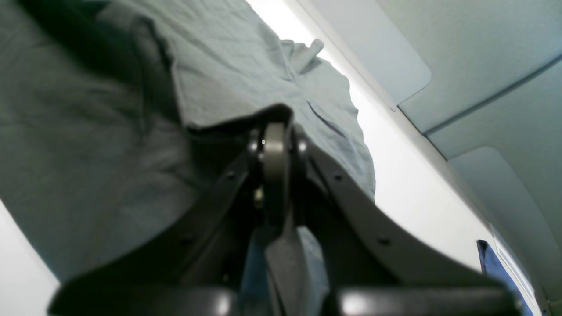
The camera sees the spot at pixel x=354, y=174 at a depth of thirty-three centimetres.
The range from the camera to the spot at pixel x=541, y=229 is sixty-four centimetres.
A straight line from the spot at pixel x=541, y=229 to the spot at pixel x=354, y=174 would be seventy centimetres long.
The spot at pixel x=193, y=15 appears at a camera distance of twenty-eight centimetres.
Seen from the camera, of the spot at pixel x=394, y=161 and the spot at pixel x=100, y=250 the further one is the spot at pixel x=394, y=161.
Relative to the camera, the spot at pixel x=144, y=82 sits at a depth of seventeen centimetres.
